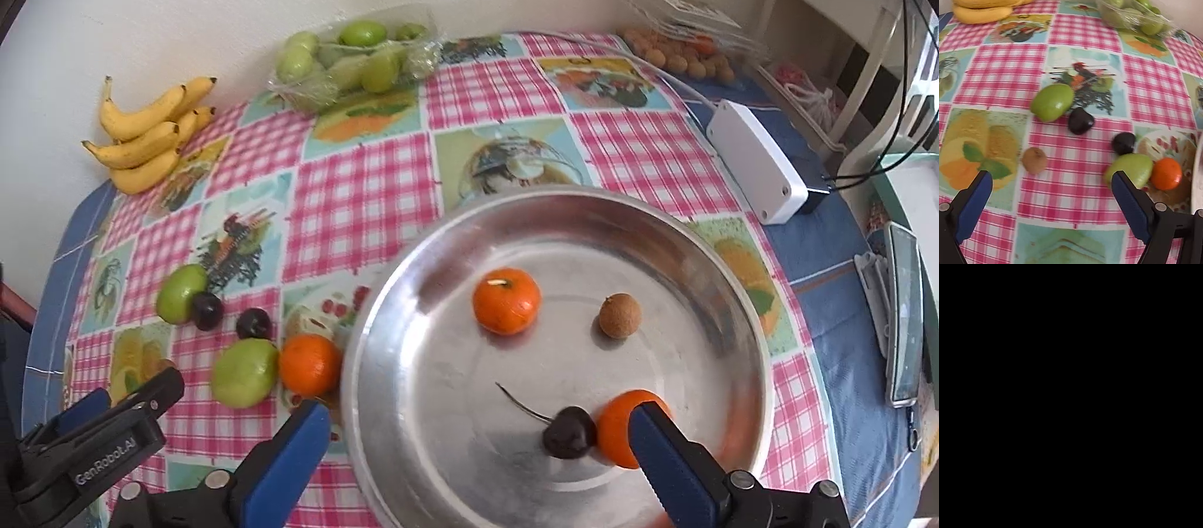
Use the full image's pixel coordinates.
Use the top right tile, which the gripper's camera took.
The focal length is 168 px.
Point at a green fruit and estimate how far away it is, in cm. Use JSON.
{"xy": [1051, 102], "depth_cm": 17.5}
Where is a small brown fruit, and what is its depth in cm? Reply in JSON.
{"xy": [1034, 160], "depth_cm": 15.9}
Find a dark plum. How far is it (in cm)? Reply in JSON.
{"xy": [1081, 120], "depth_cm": 17.6}
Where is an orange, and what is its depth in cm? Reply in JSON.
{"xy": [1166, 173], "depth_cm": 14.0}
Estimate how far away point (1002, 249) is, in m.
0.139
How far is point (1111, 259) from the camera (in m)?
0.131
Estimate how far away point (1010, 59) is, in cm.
24.2
